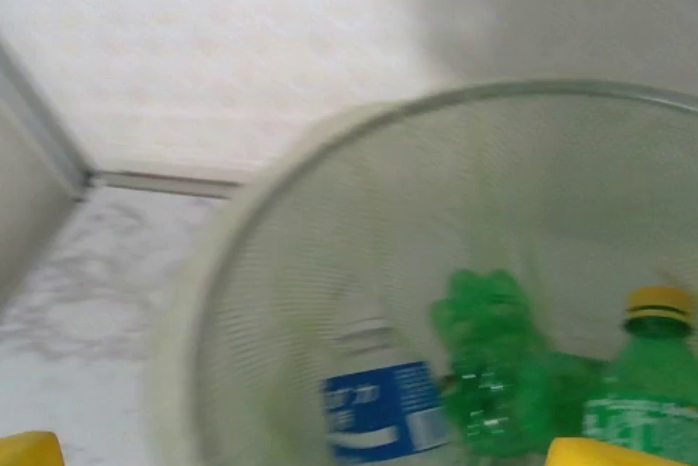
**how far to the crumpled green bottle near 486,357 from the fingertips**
around 23.8 centimetres

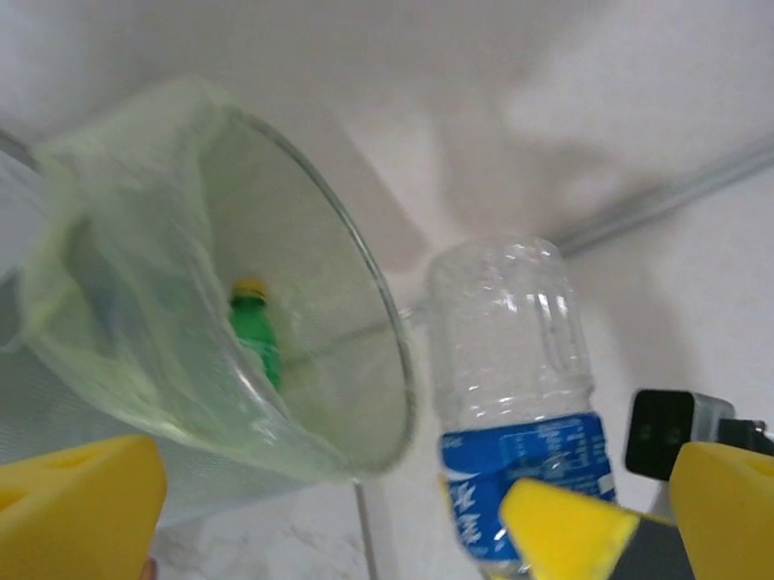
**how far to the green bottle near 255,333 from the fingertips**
around 36.5 centimetres

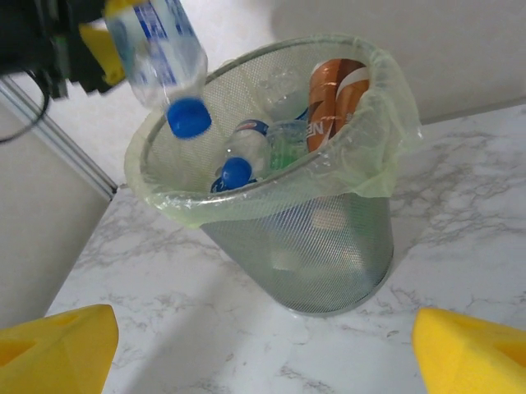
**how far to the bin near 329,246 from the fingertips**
around 24.0 centimetres

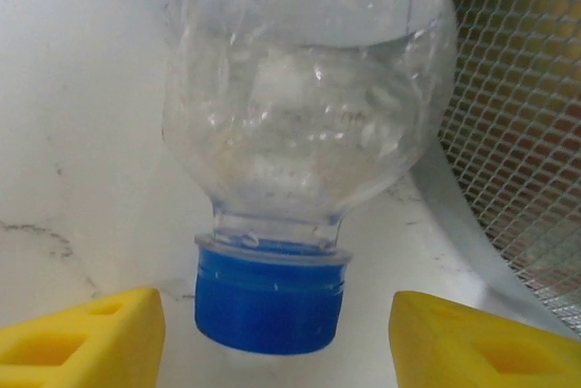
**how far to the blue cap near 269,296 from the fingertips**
around 1.7 centimetres

